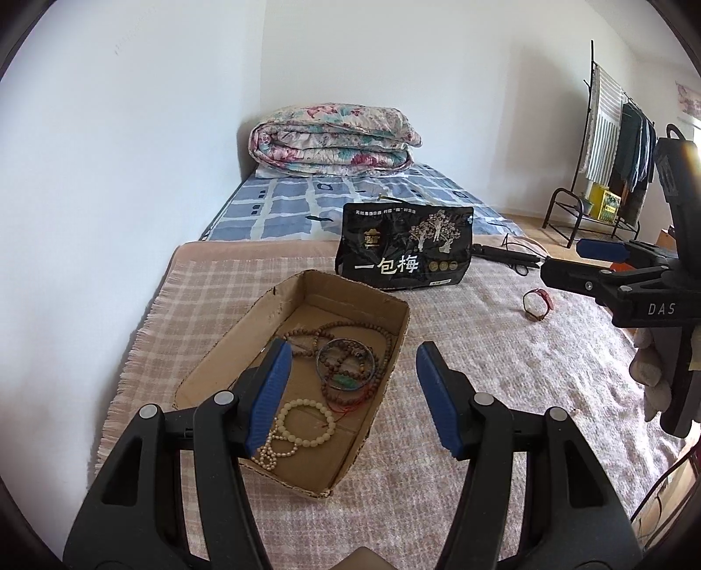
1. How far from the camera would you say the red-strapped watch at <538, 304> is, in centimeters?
45 cm
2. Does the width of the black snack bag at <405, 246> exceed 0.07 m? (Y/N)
Y
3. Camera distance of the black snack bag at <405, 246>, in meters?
0.43 m
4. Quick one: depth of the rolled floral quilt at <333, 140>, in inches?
41 in
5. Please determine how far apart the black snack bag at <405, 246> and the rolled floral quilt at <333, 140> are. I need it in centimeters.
82 cm
